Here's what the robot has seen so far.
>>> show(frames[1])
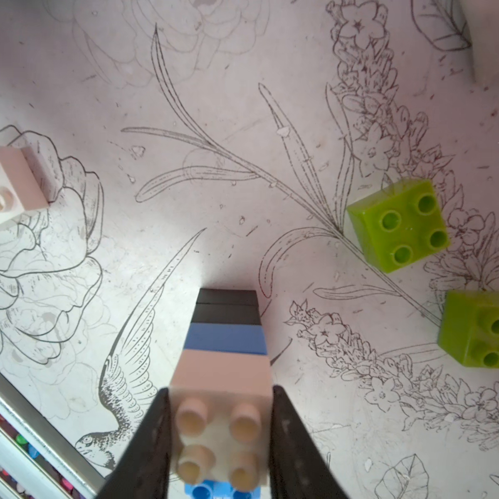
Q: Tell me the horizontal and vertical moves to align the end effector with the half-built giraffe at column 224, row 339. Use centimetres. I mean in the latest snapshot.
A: right by 0.1 cm, up by 0.6 cm
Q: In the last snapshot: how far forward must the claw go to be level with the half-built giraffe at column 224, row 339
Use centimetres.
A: 2.1 cm
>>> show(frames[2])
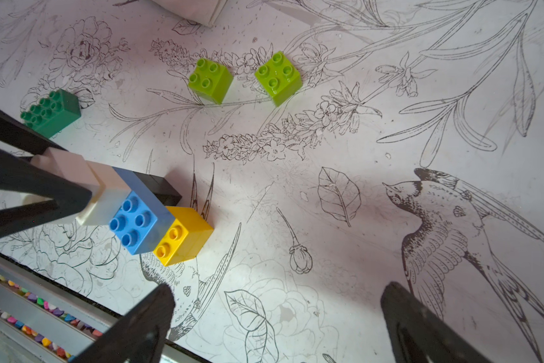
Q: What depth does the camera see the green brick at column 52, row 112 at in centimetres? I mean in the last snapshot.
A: 26.4 cm
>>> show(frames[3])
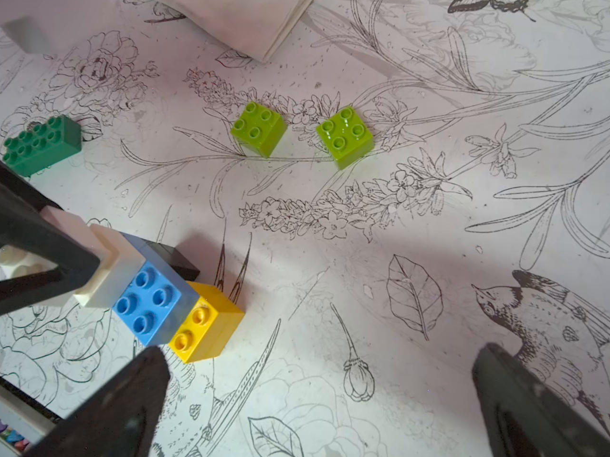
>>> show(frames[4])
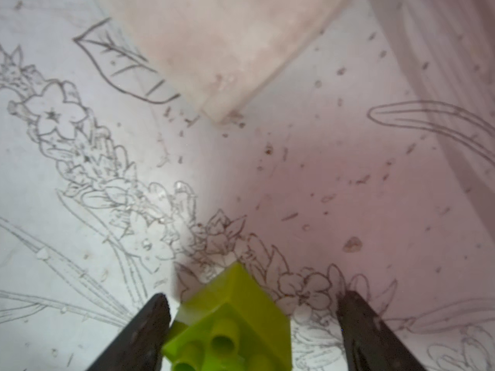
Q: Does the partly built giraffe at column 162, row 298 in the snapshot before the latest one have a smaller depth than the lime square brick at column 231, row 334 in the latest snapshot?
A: no
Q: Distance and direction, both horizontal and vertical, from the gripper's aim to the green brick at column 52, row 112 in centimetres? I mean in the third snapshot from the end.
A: left by 27.4 cm, up by 3.0 cm
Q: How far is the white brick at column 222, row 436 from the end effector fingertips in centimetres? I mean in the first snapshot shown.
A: 1.1 cm
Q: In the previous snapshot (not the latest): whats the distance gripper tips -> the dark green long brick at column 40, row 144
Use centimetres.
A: 33.7 cm
